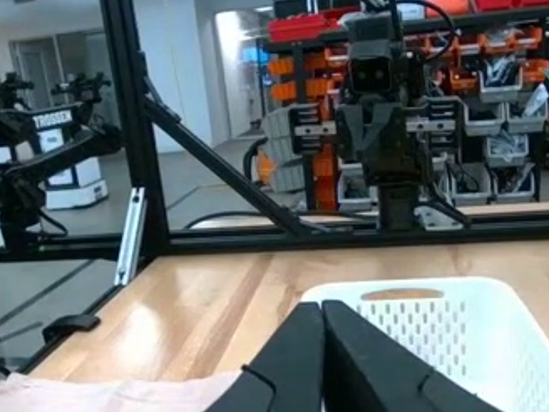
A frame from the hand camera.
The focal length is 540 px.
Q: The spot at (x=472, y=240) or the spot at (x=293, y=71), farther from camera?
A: It would be the spot at (x=293, y=71).
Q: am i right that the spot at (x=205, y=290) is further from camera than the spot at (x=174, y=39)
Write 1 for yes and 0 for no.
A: 0
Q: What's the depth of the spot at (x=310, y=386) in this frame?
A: Estimated at 68 mm.
